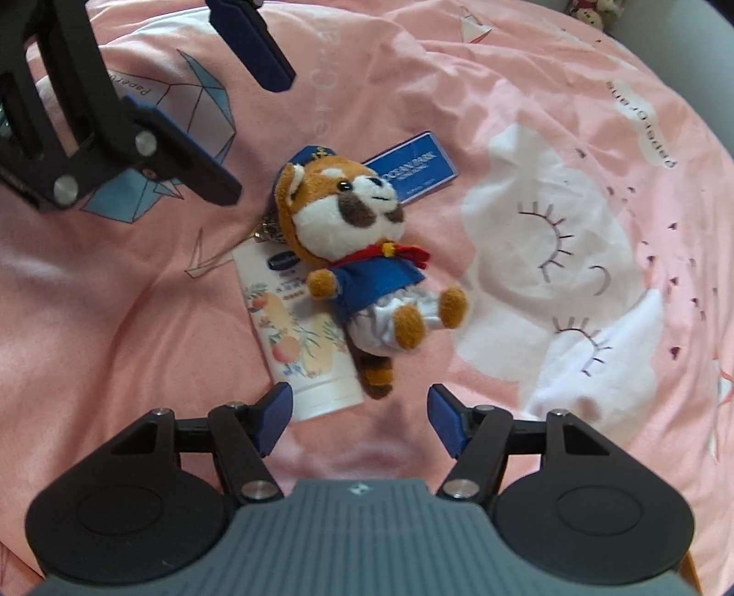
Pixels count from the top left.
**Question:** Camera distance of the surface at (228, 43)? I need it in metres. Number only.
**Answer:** 0.105

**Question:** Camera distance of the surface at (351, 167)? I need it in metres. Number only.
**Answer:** 0.172

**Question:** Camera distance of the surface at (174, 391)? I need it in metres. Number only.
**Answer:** 0.164

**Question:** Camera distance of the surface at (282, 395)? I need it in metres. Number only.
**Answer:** 0.125

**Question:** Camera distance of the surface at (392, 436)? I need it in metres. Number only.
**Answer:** 0.178

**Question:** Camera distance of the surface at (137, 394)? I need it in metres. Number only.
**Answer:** 0.155

